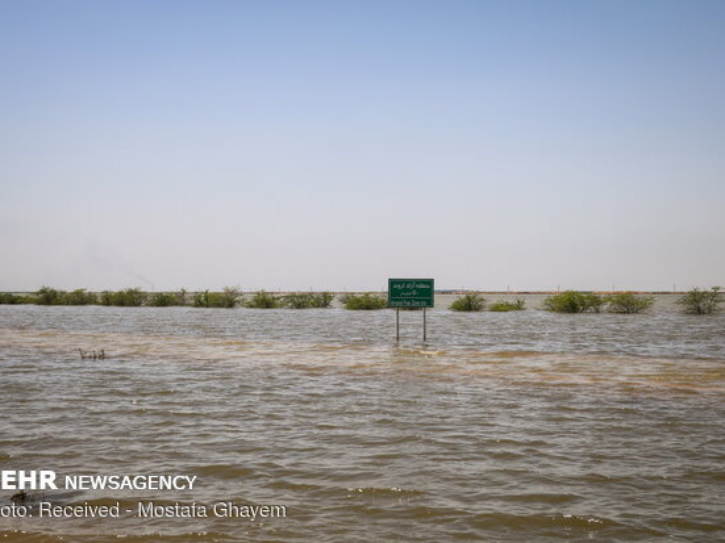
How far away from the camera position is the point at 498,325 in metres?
42.5

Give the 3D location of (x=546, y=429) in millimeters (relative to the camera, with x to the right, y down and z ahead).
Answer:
(3216, 2761, 10072)

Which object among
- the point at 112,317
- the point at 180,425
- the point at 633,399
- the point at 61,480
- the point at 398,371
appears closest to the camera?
the point at 61,480

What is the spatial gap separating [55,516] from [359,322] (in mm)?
39997

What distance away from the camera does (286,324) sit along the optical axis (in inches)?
1739

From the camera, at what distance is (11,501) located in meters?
6.39

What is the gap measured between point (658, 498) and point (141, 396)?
10.7 meters

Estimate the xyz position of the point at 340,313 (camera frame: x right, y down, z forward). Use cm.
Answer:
(-247, 466, 6336)

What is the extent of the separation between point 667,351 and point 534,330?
41.8 ft

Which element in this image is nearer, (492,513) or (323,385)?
(492,513)

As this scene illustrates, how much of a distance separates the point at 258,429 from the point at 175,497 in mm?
3344

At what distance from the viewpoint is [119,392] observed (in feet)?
45.0

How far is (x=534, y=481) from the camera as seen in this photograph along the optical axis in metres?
7.16

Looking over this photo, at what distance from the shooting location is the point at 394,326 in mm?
40736

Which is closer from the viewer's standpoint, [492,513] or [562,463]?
[492,513]

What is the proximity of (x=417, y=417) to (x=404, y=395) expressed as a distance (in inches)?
100

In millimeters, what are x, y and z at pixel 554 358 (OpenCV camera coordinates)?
(7251, 3287, 21776)

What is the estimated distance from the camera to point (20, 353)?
2301cm

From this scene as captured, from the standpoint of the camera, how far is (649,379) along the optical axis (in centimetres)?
1652

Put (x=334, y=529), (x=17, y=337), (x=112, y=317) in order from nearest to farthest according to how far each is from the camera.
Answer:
1. (x=334, y=529)
2. (x=17, y=337)
3. (x=112, y=317)

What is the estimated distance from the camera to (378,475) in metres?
7.38

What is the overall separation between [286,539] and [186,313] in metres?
60.1

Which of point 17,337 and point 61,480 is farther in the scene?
point 17,337
